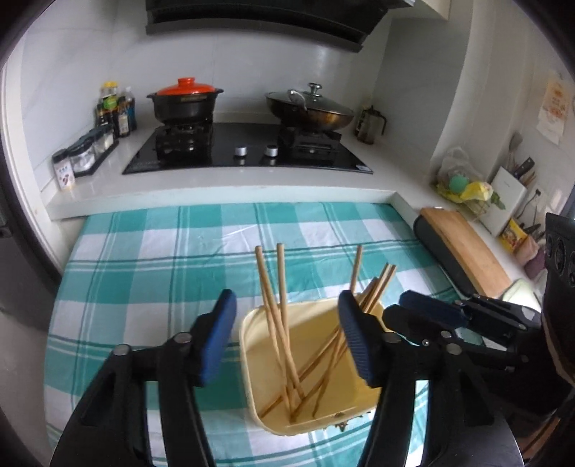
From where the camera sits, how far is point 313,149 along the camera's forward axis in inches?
27.80

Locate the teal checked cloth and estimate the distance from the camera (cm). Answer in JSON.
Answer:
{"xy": [151, 266], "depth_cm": 35.6}

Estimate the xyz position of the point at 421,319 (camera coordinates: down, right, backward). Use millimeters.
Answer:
(51, 86, -114)

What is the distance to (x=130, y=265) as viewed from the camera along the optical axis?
1.134 feet

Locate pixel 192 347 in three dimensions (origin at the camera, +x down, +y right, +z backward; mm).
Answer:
(45, -38, -77)

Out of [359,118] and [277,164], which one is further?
[359,118]

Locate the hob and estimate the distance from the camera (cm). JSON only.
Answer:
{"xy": [248, 151], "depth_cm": 62.3}

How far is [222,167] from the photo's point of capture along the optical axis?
0.538 m

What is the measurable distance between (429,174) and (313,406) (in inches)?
33.94

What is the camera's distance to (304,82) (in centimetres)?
82.9

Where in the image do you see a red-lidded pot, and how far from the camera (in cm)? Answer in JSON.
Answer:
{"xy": [185, 102], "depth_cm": 50.3}

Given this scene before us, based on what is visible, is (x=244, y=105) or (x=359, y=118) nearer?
(x=244, y=105)

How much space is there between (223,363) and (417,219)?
570mm

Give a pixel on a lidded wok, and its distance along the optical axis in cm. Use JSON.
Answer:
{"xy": [311, 110], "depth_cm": 56.3}

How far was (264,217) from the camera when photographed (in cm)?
49.8

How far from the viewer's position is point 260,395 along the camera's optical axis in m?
0.241

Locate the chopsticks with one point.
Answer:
(279, 316)

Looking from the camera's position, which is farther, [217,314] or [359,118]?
[359,118]

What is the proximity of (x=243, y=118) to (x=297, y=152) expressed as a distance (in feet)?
1.306

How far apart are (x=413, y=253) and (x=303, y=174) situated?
1.179 feet

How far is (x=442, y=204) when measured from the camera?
2.079 feet

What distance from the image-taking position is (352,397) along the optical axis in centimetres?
24.8

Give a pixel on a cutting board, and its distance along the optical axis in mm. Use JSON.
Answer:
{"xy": [464, 248], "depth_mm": 434}
